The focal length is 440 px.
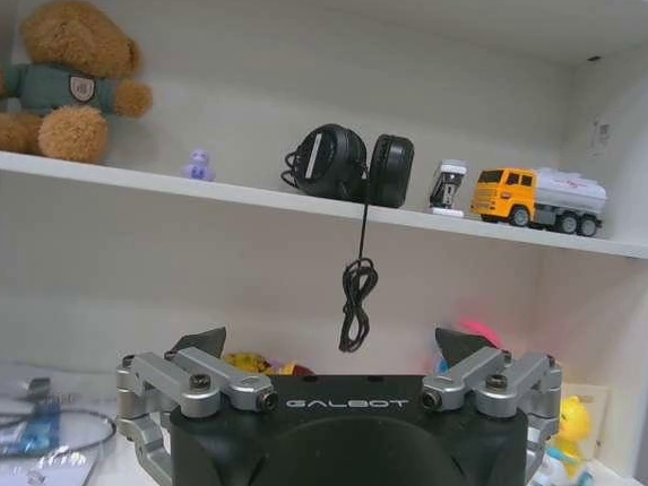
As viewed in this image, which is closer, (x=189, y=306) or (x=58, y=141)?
(x=58, y=141)

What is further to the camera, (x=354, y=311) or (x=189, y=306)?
(x=189, y=306)

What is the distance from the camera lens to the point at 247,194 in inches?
19.74

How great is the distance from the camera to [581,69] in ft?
2.696

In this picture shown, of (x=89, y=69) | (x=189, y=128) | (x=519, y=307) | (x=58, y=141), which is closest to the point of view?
(x=58, y=141)

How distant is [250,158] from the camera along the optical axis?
0.728 metres

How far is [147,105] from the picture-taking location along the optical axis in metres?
0.603

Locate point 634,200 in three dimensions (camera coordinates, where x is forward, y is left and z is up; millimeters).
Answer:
(694, -481, 66)

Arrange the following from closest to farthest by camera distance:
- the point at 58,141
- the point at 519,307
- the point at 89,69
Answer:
the point at 58,141 < the point at 89,69 < the point at 519,307

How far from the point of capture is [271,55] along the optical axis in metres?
0.716

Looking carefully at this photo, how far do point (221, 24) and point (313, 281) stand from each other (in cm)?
44.9

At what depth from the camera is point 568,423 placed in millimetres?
611

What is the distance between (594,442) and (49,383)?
0.820m

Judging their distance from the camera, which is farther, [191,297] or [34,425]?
[191,297]

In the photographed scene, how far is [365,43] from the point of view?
75.0 centimetres

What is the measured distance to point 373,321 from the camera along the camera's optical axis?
803 millimetres

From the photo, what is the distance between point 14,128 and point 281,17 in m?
0.429

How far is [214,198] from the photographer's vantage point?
494 mm

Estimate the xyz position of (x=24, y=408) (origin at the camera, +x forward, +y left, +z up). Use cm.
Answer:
(52.7, 36.6, -20.2)

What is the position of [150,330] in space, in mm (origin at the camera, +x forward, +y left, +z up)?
(718, 284, -144)

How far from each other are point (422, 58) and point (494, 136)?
19.7 centimetres

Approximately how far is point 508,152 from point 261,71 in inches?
18.65

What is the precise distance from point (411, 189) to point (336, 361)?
1.101ft
